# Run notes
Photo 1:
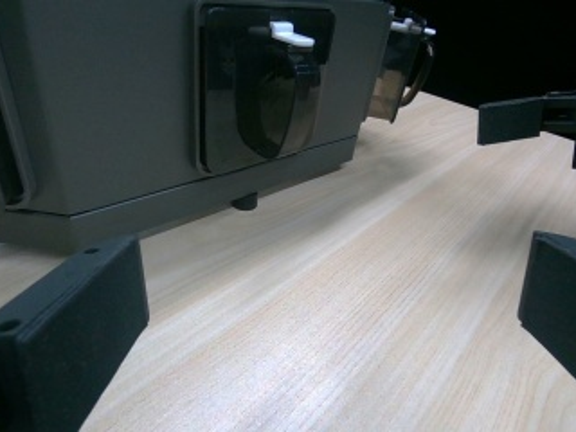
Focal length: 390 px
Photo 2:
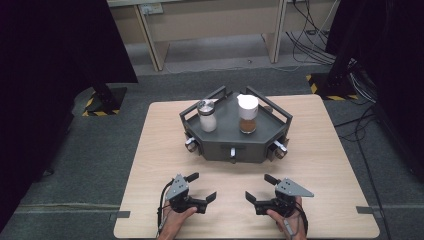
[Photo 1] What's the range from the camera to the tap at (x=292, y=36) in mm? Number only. 172
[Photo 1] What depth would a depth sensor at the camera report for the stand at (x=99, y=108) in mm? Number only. 151
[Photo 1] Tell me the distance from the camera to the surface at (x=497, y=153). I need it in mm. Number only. 384
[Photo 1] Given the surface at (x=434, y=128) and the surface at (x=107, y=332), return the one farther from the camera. surface at (x=434, y=128)
